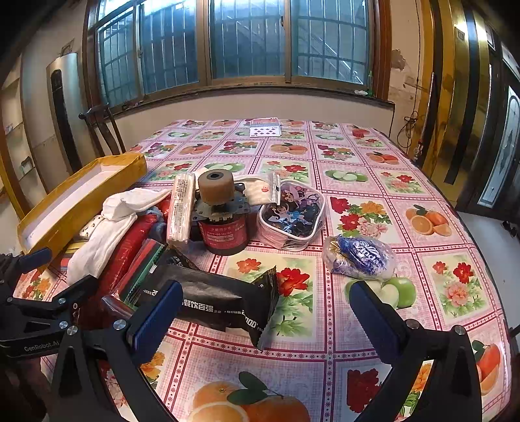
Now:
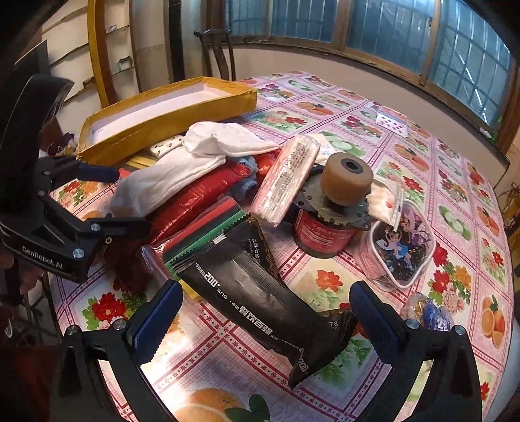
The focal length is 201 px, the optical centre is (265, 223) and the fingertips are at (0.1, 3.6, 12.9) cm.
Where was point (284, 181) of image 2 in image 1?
[178, 209]
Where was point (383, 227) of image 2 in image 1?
[269, 208]
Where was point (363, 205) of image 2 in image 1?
[242, 199]
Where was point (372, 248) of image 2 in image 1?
[266, 225]
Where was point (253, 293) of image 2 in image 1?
[187, 288]
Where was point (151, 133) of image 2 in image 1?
[75, 221]
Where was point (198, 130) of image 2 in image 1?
[110, 203]
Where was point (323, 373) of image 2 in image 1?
[283, 330]
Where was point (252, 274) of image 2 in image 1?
[181, 275]
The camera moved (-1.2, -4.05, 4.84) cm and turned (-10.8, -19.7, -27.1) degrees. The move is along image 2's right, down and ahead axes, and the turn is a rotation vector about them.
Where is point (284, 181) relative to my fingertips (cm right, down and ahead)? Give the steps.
Match in image 1: (178, 209)
Lens distortion: too large to triangulate
Depth by eye ≈ 14.5 cm
Right of the camera = (x - centre x) * depth / focal length = (284 - 265) * 14.5 / 201 = 1.4 cm
Down from the camera = (y - centre y) * depth / focal length = (181 - 223) * 14.5 / 201 = -3.0 cm
Offset = (right, down, depth) - fingertips = (1.4, -3.0, 14.5) - (0.1, 3.6, 12.9) = (1.3, -6.6, 1.6) cm
Between the fingers? no
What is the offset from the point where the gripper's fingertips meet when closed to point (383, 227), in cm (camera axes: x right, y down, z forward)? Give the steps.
Match in image 1: (269, 208)
Lens distortion: noticeable, but triangulation still works here
Corrected for the turn = (269, 208) rotated by (10.8, 19.7, 27.1) degrees = (357, 189)
Disparity in y = 189 - 227 = -38 px
Pixels from centre = 189 - 223 = -34 px
Depth = (focal length * move down - pixels from centre * move ahead) / disparity = (201 * (-4.05) - (-34) * 4.84) / (-38) = (-814.05 - (-164.56)) / (-38) = -649.49 / (-38) = 17.1 cm
Right of the camera ≈ 11.5 cm
Down from the camera ≈ 0.4 cm
Offset = (right, down, depth) - fingertips = (11.5, 0.4, 17.1) - (0.1, 3.6, 12.9) = (11.4, -3.2, 4.2) cm
Between the fingers? no
